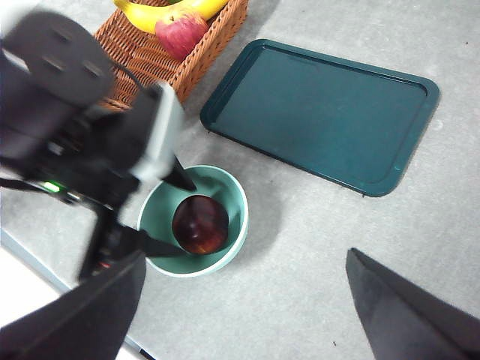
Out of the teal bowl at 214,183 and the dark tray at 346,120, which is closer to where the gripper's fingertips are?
teal bowl

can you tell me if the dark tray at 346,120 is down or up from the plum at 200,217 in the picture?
up

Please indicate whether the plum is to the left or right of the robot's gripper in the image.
left

